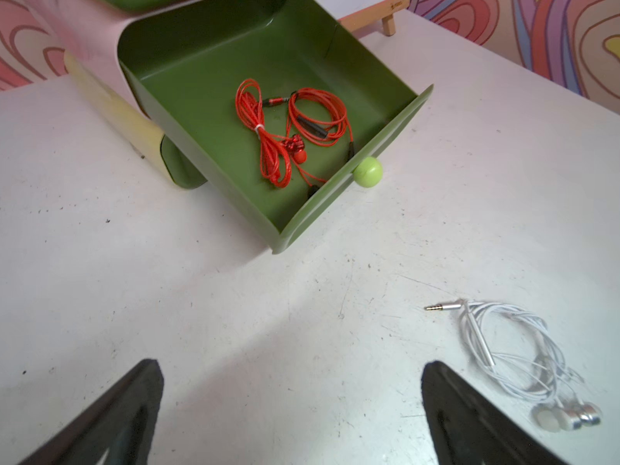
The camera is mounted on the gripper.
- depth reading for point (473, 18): 57 centimetres.
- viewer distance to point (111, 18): 16 centimetres.
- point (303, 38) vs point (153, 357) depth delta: 9 centimetres.
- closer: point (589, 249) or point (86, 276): Point (86, 276).
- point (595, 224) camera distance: 31 centimetres.
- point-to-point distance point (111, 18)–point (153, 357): 22 centimetres.
